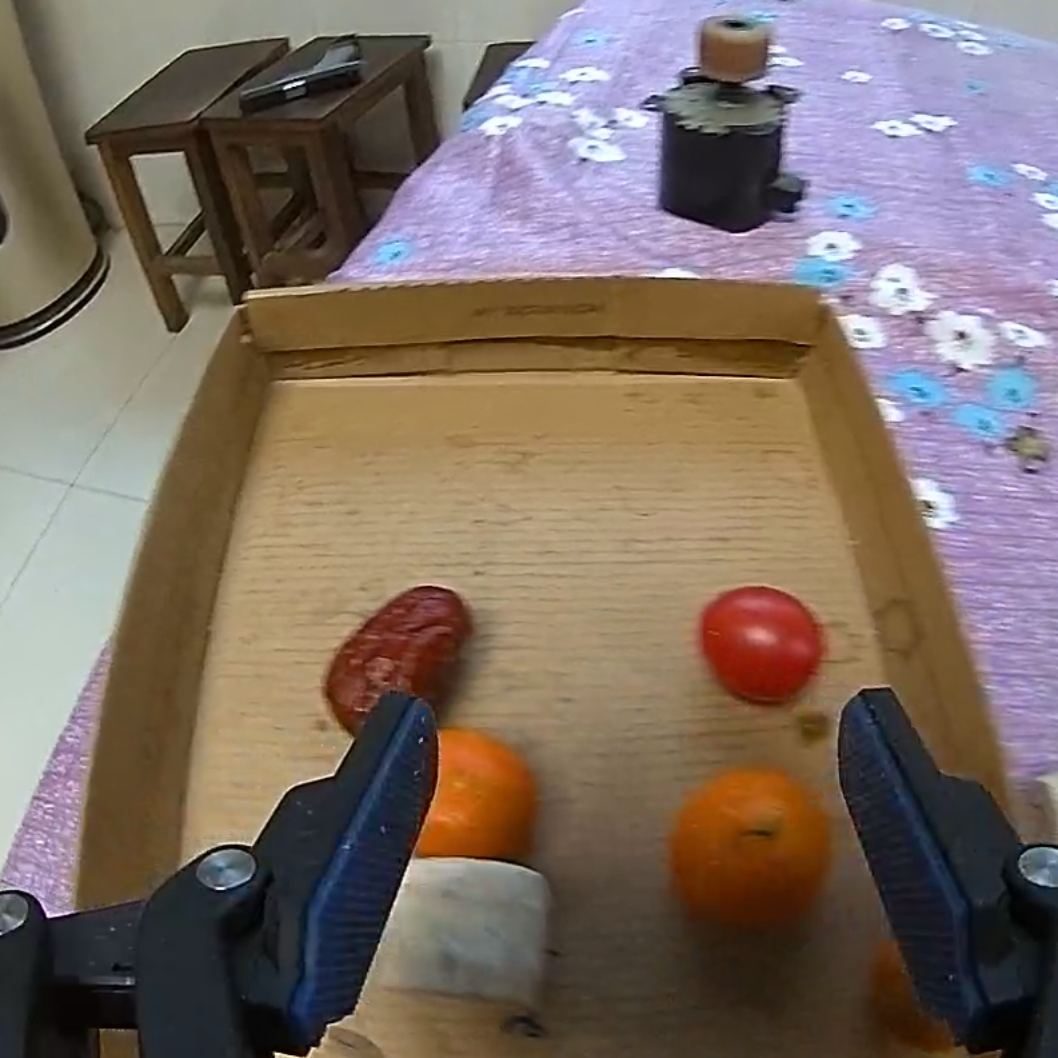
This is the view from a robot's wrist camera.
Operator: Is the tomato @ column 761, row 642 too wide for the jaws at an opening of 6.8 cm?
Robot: No.
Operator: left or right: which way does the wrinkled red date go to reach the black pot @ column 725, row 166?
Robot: right
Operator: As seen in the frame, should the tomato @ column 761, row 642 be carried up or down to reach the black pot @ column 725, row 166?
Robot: up
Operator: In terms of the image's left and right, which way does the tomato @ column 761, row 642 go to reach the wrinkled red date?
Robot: left
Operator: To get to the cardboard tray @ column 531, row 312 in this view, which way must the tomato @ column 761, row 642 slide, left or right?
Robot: left
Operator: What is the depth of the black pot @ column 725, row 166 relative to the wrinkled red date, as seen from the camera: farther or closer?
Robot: farther
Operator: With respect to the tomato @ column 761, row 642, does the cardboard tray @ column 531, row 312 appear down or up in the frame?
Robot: up
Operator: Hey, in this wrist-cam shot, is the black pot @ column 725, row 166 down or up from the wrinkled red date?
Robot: up
